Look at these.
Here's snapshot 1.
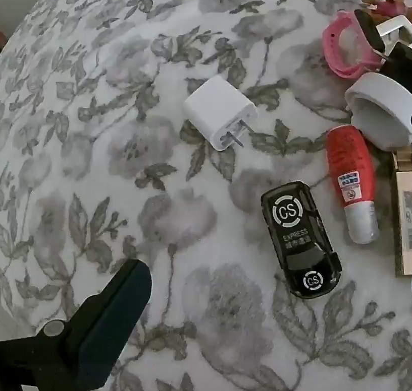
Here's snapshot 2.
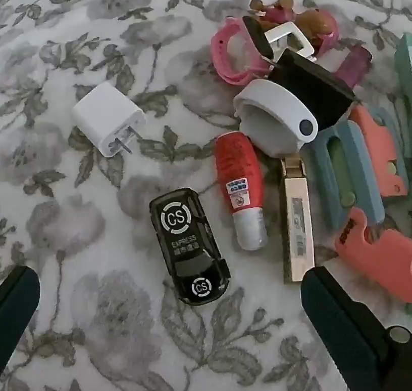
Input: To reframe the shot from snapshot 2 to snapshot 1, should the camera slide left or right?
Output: left
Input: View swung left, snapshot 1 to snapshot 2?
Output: no
